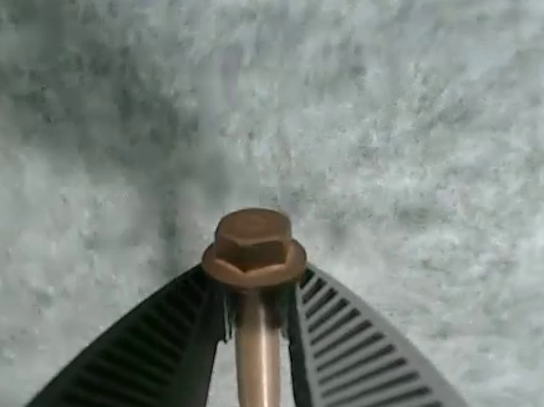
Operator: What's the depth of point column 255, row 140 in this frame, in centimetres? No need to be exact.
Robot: 14 cm
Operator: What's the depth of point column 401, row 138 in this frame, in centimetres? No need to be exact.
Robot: 14 cm
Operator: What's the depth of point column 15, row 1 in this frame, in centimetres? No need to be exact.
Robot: 12 cm
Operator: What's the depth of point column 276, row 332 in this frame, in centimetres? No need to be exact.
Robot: 12 cm
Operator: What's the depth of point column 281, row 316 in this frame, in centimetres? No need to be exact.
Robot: 12 cm
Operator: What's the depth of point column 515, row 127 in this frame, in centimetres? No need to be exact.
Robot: 13 cm
